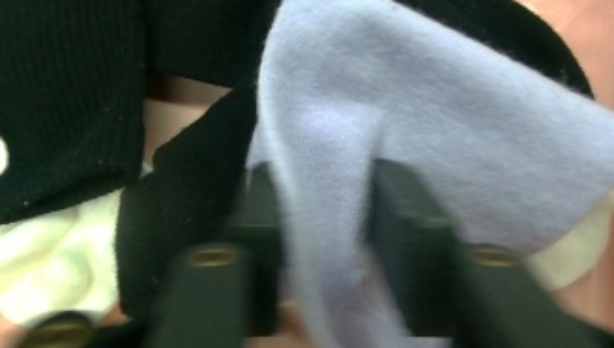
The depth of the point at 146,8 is 0.16 m.
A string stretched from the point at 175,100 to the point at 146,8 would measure 0.04 m.
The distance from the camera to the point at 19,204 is 0.13 m.
